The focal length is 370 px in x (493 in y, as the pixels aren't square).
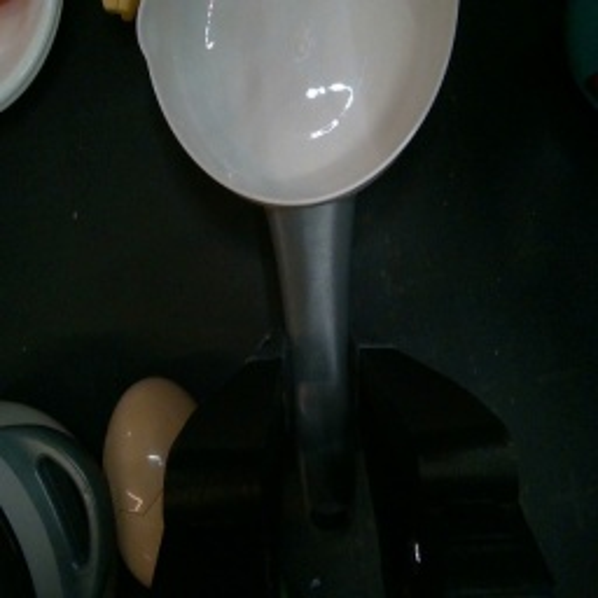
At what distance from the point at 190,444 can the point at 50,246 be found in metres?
0.130

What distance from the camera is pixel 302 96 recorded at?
146 millimetres

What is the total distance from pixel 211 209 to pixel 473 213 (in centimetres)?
11.0

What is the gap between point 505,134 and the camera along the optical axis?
0.506 ft

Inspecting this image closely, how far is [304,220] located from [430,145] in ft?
0.210

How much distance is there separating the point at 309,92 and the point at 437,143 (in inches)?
2.25

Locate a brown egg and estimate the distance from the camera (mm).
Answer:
(145, 456), 124 mm

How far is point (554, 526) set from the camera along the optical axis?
140 millimetres

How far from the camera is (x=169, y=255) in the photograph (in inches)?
6.21

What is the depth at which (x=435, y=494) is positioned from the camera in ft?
0.230

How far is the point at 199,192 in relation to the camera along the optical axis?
0.159 meters

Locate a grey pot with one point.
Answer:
(33, 503)

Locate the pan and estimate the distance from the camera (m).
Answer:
(293, 92), 0.146 m

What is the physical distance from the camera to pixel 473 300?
5.87 inches

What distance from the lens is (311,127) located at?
0.477ft

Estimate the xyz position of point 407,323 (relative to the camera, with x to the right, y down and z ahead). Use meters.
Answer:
(0.045, 0.007, 0.150)

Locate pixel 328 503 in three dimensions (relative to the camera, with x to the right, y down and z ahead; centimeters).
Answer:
(1.1, 5.7, 13.7)
